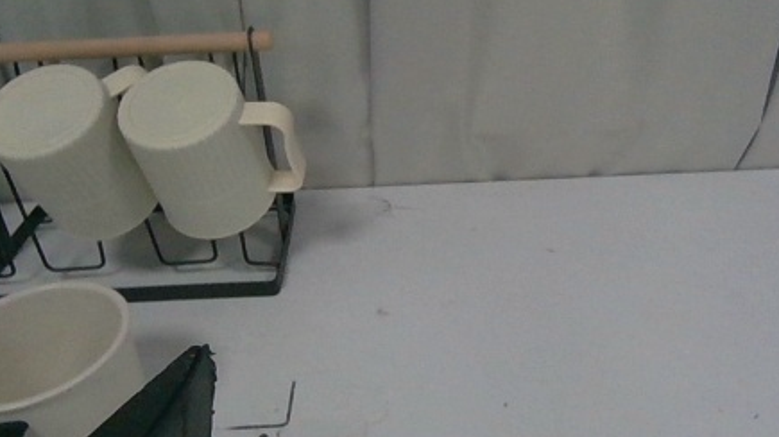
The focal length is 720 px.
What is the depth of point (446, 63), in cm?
57.1
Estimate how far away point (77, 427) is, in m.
0.339
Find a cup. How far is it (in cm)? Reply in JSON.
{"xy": [188, 126], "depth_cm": 42.5}
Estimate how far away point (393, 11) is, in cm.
53.9
